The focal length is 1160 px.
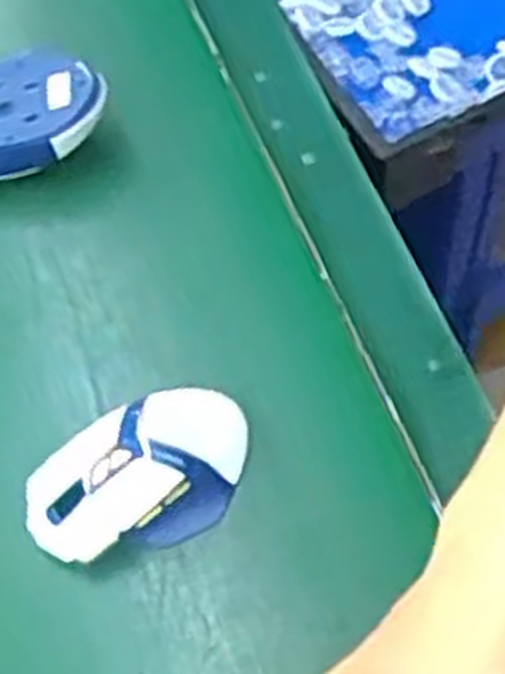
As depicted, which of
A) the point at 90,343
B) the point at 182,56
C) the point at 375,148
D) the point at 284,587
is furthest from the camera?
the point at 375,148

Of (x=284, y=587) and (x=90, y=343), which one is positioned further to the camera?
(x=90, y=343)

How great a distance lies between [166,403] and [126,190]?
152 mm

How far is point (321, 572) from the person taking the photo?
599 mm

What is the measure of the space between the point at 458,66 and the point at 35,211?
0.409 meters

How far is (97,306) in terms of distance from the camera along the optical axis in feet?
2.208

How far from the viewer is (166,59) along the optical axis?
0.738 m

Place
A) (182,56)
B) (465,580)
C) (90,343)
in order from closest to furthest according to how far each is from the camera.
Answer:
(465,580) → (90,343) → (182,56)

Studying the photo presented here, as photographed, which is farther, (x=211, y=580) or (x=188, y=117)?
(x=188, y=117)

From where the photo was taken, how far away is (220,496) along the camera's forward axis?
0.607 metres

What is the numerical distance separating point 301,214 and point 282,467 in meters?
0.160

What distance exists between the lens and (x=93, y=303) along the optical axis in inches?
26.52

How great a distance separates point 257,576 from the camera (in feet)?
1.966

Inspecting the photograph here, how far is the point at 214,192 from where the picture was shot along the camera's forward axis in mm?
702

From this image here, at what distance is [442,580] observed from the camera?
1.235 feet

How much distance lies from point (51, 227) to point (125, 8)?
175 millimetres

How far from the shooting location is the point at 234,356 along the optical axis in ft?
2.147

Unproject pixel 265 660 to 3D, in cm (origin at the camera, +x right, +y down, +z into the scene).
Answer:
(0.6, 16.0, 58.4)

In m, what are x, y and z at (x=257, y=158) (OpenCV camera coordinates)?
(0.003, -0.110, 0.709)

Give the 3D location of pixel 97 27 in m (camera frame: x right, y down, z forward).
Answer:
(-0.101, -0.201, 0.749)

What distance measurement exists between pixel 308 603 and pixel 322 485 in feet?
0.204

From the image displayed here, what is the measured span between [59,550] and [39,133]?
238 mm

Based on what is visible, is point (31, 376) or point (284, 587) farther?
point (31, 376)
